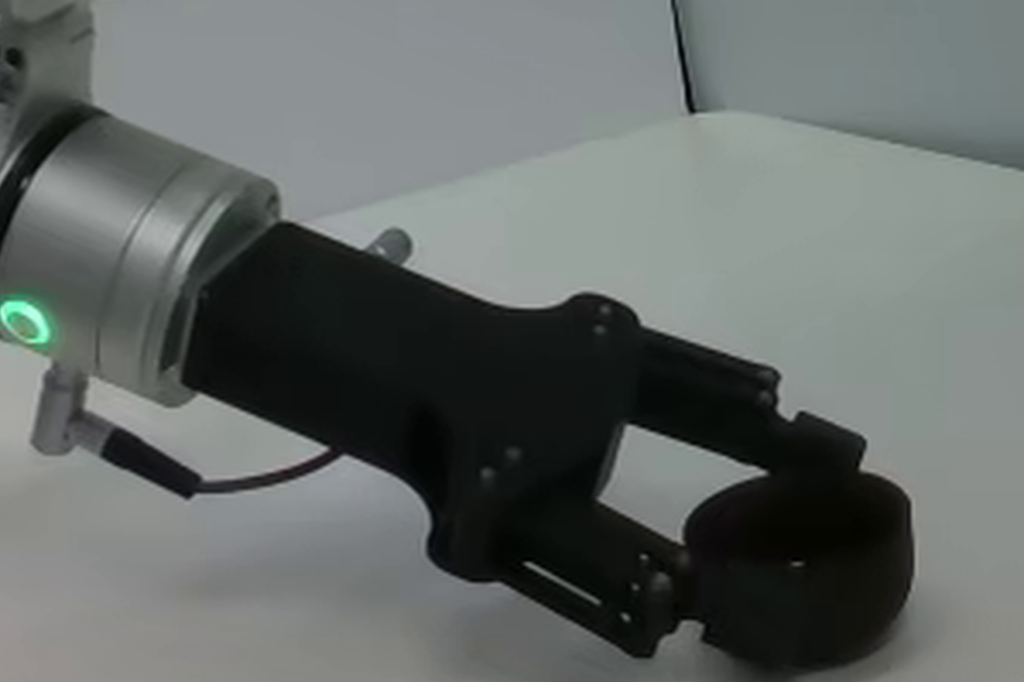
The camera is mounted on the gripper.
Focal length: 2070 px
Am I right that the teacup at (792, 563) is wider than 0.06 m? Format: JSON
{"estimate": false}
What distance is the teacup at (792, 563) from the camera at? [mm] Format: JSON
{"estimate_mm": 439}
